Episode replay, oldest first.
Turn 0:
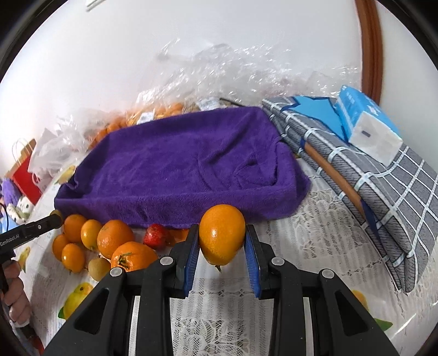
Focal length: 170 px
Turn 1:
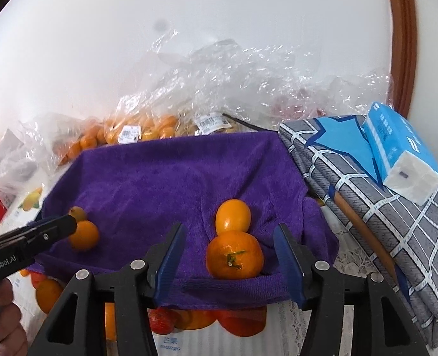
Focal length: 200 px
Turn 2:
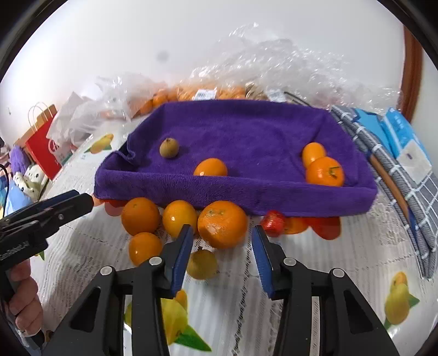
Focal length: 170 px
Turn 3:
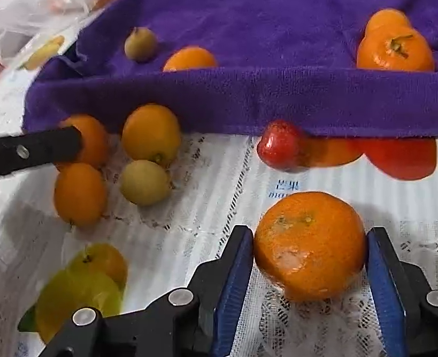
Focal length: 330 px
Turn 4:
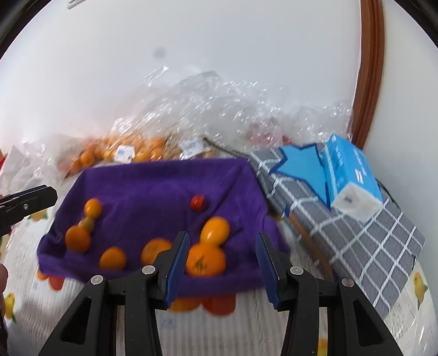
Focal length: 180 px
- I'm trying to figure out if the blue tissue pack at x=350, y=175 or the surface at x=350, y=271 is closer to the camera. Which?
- the surface at x=350, y=271
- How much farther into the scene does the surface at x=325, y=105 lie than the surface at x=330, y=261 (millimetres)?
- 256 millimetres
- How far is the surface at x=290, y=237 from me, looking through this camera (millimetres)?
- 222 millimetres
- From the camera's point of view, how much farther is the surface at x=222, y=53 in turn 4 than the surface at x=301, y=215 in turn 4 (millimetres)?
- 140 millimetres
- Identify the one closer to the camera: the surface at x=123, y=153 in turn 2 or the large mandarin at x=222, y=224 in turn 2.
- the large mandarin at x=222, y=224 in turn 2
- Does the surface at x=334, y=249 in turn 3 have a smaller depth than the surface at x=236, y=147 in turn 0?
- yes
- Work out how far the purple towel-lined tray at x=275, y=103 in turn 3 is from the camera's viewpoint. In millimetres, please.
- 160 millimetres
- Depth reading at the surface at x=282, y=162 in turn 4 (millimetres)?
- 277 millimetres
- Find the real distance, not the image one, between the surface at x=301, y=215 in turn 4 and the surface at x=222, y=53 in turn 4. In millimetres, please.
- 375 millimetres
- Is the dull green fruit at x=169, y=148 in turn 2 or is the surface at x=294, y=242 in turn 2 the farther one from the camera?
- the dull green fruit at x=169, y=148 in turn 2
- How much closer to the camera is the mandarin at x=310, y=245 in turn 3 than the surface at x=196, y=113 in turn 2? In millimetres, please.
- 191 millimetres
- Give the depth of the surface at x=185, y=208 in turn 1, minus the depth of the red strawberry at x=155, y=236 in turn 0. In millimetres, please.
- 77 millimetres
